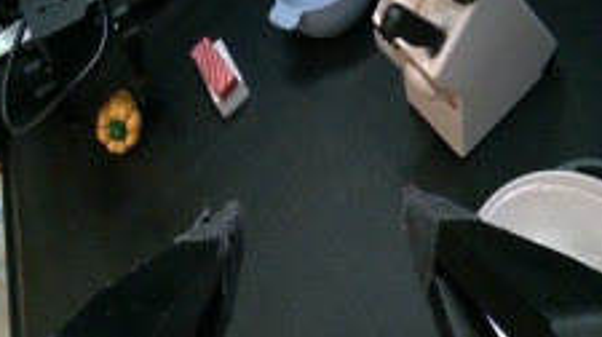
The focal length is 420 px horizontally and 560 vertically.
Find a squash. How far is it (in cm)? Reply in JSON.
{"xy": [121, 121], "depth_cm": 49.0}
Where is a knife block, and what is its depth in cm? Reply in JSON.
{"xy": [496, 49], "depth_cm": 30.5}
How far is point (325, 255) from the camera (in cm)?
36.9
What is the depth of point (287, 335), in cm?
34.9
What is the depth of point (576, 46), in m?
0.370
